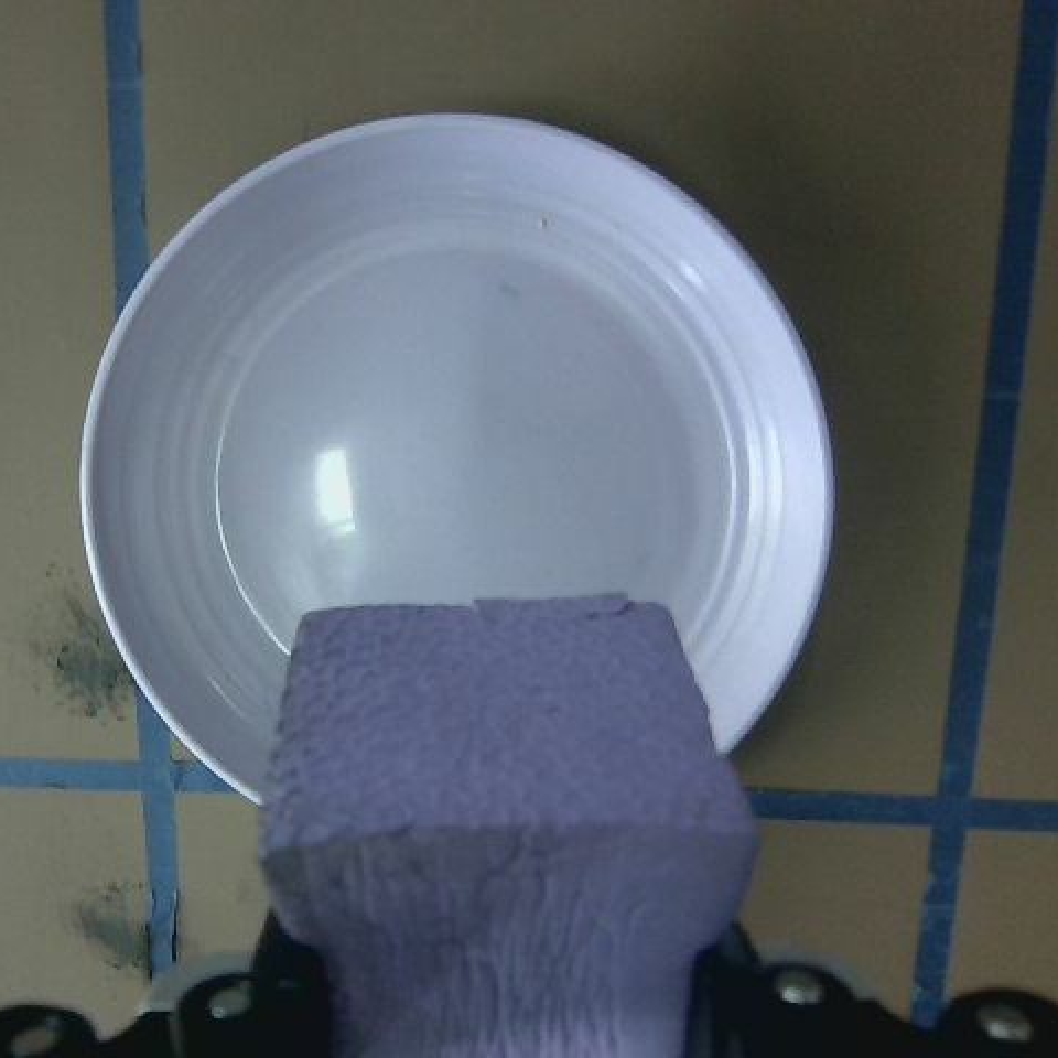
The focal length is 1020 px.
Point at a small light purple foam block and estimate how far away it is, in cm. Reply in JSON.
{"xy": [510, 827], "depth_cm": 11.8}
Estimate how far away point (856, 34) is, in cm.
26.1
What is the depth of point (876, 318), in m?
0.27
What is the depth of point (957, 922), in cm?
30.6
